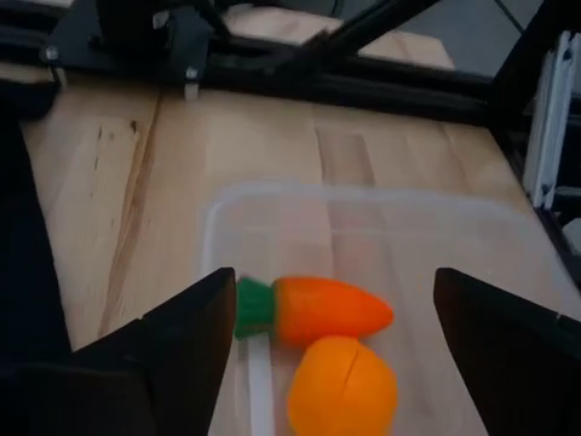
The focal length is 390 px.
Needed: the hand-frame displacement taking the fingertips to the orange ball. Answer in a sentence.
=> That's 0.7 centimetres to the right, 7.5 centimetres down and 3.5 centimetres forward.
